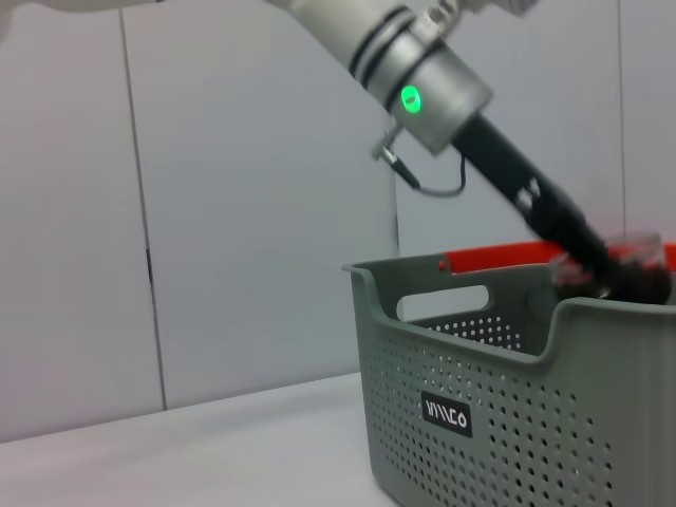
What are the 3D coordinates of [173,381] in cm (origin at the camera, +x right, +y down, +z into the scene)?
(-23.5, 17.4, 88.1)

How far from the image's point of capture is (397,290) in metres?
0.62

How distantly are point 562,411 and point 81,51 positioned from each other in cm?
73.3

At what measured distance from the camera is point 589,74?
63.8 centimetres

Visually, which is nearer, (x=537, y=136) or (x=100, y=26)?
(x=537, y=136)

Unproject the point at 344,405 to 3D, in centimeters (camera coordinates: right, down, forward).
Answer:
(0.0, 19.0, 81.3)

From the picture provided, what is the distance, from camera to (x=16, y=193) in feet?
2.62

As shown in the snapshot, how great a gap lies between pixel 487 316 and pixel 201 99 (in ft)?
1.59

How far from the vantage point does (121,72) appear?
2.731 feet

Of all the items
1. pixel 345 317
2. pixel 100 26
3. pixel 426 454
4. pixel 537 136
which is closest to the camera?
pixel 426 454

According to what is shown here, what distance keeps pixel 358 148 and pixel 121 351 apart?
0.44 meters

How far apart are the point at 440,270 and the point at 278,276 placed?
33.9 cm

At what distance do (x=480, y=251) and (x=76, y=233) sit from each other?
513 mm

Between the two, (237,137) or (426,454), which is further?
(237,137)

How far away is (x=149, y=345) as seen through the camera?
0.87 m

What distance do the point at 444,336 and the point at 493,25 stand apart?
468 millimetres

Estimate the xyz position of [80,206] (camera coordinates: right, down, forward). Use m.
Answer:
(-0.339, -0.063, 0.828)

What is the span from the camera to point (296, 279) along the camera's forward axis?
3.050ft

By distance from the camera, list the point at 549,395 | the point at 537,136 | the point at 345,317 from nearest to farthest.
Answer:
the point at 549,395
the point at 537,136
the point at 345,317

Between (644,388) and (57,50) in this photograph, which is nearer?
(644,388)

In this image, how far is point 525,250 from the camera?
67.1cm

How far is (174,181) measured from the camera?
865mm

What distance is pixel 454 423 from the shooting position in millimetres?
432
